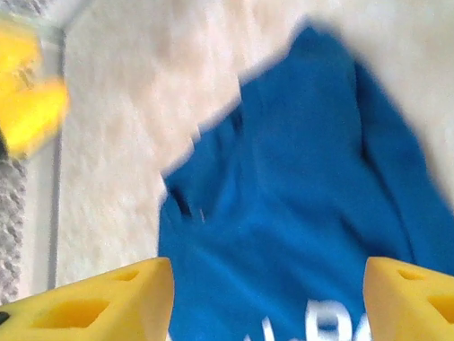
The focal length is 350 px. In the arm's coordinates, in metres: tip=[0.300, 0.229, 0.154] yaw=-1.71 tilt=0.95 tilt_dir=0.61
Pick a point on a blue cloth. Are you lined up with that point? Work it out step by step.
Blue cloth: at (309, 183)
Going straight down, the gripper lands at: (435, 241)
Error right in the image ~ -0.065 m
Error up in the image ~ 0.032 m
Image right, in the arm's axes = (cos(yaw), sin(yaw)) = (cos(-1.71), sin(-1.71)) = (-0.139, -0.990)
Image up, in the arm's axes = (-sin(yaw), cos(yaw)) = (0.990, -0.139)
Move = error right * image right + error up * image up = -0.065 * (-0.139, -0.990) + 0.032 * (0.990, -0.139) = (0.041, 0.060) m
Goal = tip + move = (0.300, 0.229) + (0.041, 0.060) = (0.341, 0.289) m
Length of the move = sqrt(0.041**2 + 0.060**2) = 0.073 m
Lined up (within 0.02 m)? 0.073 >= 0.02, so no
